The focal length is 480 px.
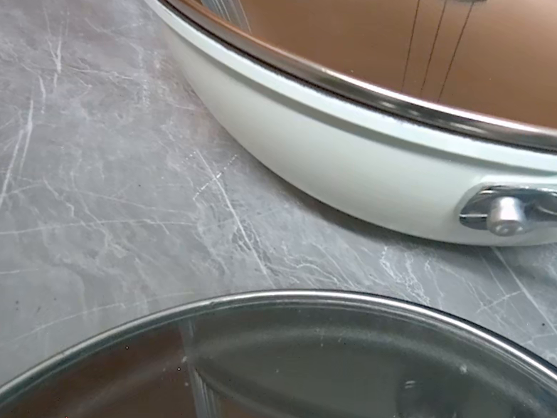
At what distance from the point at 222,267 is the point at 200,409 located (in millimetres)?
65

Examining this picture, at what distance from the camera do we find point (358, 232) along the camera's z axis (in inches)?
8.88

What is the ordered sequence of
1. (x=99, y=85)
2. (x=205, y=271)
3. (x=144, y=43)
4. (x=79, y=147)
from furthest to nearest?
(x=144, y=43) > (x=99, y=85) > (x=79, y=147) > (x=205, y=271)

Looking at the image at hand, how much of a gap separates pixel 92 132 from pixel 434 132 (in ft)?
0.653

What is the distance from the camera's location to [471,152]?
127 millimetres

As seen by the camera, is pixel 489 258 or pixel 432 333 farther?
pixel 489 258

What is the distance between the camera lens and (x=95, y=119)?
0.281 m

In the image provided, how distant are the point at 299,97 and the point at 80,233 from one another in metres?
0.124

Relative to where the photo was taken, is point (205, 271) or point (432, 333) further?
point (205, 271)

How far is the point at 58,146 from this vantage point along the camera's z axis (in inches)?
10.33

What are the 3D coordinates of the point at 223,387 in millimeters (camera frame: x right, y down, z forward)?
(-17, 55, 158)

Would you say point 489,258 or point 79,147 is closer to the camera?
point 489,258

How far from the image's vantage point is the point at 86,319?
0.188m

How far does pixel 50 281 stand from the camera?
201 millimetres

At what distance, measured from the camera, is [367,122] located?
0.134 m

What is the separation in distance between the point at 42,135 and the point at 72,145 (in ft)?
0.056

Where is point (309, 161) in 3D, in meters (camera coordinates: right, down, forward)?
(0.012, -0.015, 0.166)

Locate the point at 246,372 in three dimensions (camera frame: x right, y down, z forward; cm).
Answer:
(-1.0, 5.2, 16.1)

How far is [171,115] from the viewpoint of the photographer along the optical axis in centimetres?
28.9

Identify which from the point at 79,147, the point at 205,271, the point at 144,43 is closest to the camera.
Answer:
the point at 205,271

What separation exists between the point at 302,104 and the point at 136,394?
0.099 m

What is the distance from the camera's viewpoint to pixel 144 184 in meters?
0.244

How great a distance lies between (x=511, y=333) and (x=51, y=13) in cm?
35.4
